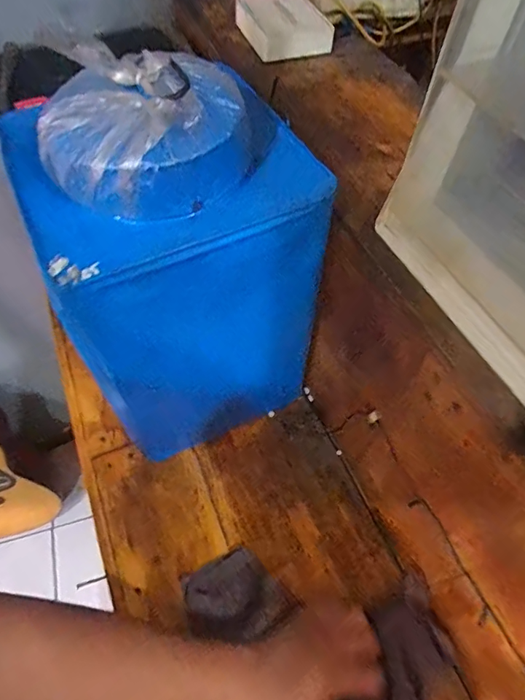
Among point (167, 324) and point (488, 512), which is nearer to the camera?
point (488, 512)

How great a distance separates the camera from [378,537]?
0.543 metres

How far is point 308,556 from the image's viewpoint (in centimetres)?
54.2

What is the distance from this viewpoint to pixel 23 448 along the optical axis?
139.8 centimetres

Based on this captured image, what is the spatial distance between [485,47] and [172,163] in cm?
21.7

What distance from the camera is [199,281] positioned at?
37.1 centimetres

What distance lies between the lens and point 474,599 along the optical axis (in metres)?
0.402

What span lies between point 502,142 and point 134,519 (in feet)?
1.765

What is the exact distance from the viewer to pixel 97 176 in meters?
0.321

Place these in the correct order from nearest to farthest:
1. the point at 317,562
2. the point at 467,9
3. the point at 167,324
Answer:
1. the point at 467,9
2. the point at 167,324
3. the point at 317,562

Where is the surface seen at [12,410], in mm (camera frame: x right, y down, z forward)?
(-718, 172, 1299)

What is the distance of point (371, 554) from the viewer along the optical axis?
533 mm

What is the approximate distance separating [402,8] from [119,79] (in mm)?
471

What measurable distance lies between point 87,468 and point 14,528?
3.205ft

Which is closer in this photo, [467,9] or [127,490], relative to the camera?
[467,9]

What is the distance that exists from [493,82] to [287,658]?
0.525 meters

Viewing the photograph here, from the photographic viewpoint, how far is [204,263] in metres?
0.355

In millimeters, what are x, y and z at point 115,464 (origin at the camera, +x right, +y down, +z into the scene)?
(-193, 149, 593)

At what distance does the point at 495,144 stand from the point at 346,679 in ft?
1.579

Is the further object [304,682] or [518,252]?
[304,682]

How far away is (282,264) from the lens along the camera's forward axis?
0.417 m

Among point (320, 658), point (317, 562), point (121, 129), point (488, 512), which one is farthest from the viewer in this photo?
point (317, 562)

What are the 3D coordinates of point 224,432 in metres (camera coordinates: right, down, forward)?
(-0.051, 0.110, 0.606)
